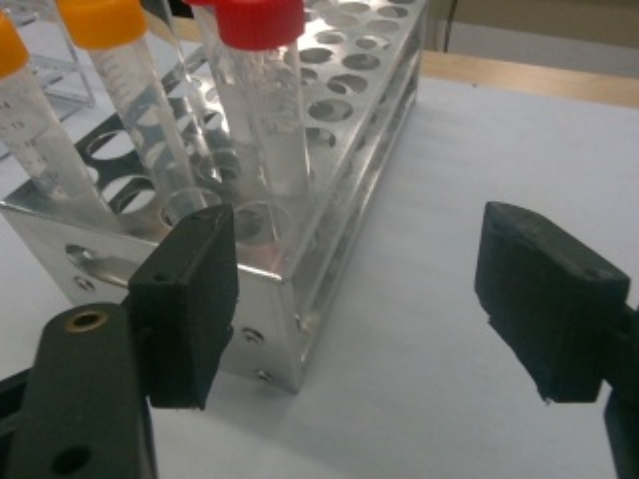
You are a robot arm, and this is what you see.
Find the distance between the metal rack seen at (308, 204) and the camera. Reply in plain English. I'd say 13.9cm.
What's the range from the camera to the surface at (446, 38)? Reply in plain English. Maybe 141.3cm.
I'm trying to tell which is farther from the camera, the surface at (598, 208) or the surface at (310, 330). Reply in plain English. The surface at (598, 208) is the farther one.
